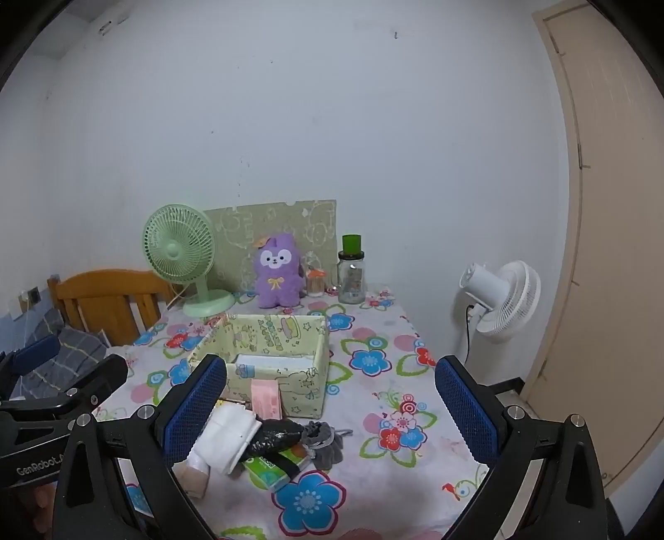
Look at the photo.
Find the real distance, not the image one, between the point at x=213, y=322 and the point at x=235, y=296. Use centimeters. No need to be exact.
The distance is about 17 centimeters.
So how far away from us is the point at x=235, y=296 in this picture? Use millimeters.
Approximately 779 millimeters.
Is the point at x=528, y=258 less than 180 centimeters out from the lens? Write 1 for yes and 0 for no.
1
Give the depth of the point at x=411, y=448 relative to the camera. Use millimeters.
I'd say 272 millimeters.
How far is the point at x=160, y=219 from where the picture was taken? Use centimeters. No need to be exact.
51 centimeters.
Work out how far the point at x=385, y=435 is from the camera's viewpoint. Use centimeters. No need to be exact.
That's 30 centimeters.
